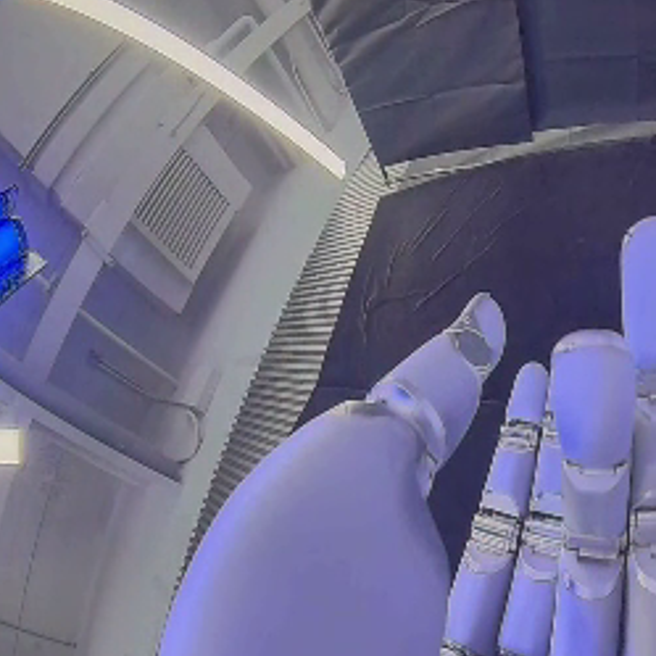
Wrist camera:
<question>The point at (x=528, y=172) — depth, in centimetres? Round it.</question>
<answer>I'd say 101 cm.</answer>
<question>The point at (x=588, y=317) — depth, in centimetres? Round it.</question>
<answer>I'd say 68 cm.</answer>
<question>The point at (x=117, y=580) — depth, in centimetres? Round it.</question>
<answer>I'd say 160 cm.</answer>
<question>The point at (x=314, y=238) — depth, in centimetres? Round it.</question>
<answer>I'd say 196 cm.</answer>
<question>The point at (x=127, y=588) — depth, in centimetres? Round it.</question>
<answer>I'd say 159 cm.</answer>
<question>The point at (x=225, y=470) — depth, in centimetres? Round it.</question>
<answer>I'd say 155 cm.</answer>
